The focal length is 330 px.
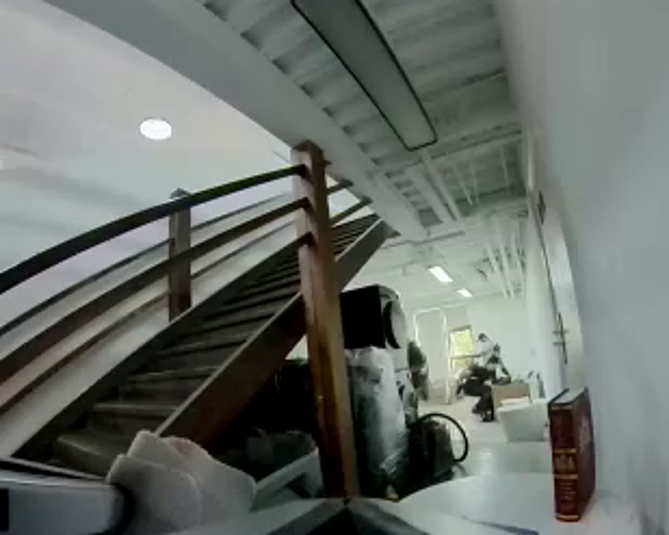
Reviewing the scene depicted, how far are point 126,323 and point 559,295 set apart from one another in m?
2.859

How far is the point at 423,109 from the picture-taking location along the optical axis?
167.9 centimetres

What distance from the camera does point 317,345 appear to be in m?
1.682

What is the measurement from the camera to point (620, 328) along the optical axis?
67.2 centimetres

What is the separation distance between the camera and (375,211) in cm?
297.5

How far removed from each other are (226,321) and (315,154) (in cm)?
114.4

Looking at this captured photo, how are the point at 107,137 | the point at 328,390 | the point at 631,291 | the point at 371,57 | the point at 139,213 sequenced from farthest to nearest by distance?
1. the point at 107,137
2. the point at 328,390
3. the point at 371,57
4. the point at 139,213
5. the point at 631,291

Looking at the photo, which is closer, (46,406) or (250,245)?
(46,406)

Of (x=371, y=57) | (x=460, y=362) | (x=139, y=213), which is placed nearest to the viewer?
(x=139, y=213)

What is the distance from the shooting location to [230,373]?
1.269 m

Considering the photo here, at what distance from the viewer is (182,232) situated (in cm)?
268.8

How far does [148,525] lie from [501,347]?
4958mm

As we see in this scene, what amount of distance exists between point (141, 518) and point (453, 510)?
0.670m

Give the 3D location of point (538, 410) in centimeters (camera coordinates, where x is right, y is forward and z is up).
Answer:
(225.2, 300.2, -148.2)

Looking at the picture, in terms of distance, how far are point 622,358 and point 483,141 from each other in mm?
1754

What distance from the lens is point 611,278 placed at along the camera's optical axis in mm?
705

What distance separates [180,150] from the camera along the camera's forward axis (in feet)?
8.832

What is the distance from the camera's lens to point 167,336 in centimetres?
99.1

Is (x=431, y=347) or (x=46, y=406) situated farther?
(x=431, y=347)

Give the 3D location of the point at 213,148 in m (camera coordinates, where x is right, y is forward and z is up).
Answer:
(-1.057, 2.862, 1.074)

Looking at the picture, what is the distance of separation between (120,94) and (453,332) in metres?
4.806

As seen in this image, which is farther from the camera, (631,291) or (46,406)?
(46,406)

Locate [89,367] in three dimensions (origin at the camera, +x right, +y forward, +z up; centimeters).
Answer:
(-161.5, 181.9, -57.6)
